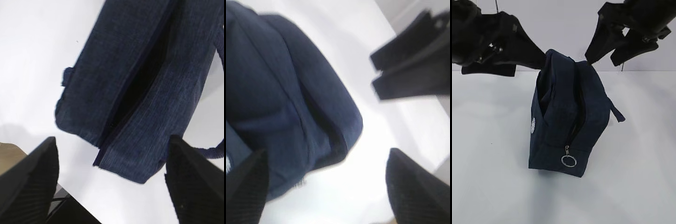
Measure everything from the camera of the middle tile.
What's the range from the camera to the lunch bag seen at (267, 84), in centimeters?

Somewhere near 20.0 centimeters.

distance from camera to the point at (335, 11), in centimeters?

It's roughly 59.1 centimeters from the lens.

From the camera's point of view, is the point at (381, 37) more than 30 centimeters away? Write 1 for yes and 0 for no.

1

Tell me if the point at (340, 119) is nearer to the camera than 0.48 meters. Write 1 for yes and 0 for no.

1

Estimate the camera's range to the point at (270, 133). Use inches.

I'd say 8.6 inches.

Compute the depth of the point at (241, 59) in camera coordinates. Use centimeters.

Close to 20.2 centimeters.

